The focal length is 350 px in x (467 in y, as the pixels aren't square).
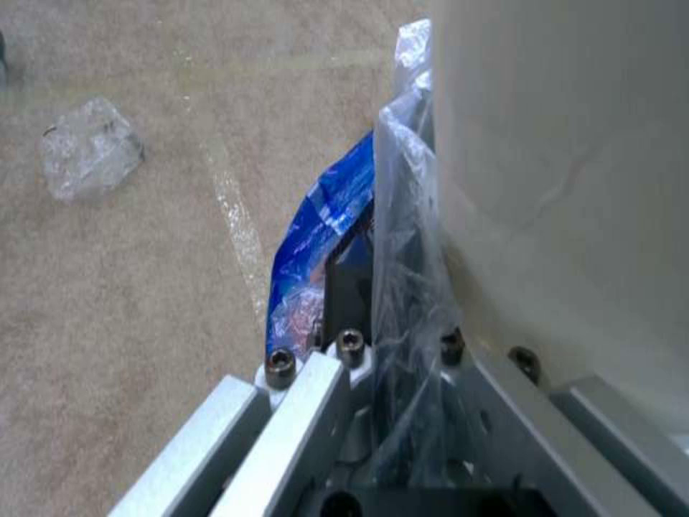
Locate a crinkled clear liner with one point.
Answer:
(410,287)

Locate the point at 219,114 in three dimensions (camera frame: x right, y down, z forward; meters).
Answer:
(-0.234, -0.200, 0.664)

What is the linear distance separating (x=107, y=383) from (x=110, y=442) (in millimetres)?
55

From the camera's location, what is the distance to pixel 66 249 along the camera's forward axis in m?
0.477

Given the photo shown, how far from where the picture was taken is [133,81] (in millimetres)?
644

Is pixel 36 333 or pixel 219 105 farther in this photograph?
pixel 219 105

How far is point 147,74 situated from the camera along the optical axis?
25.97 inches

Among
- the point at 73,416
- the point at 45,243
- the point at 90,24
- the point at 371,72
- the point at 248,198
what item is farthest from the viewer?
the point at 371,72

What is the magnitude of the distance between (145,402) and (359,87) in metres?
0.639

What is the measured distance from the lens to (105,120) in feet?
1.673

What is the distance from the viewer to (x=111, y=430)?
40.3cm

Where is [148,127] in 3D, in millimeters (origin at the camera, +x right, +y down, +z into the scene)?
(-338, -167, 607)

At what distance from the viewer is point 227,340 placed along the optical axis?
48.5cm

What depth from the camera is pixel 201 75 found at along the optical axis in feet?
2.285

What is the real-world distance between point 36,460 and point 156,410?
0.379ft

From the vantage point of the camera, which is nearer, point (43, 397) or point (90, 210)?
point (43, 397)

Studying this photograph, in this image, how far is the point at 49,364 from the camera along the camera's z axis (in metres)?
0.415

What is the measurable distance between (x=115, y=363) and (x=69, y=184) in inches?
8.21
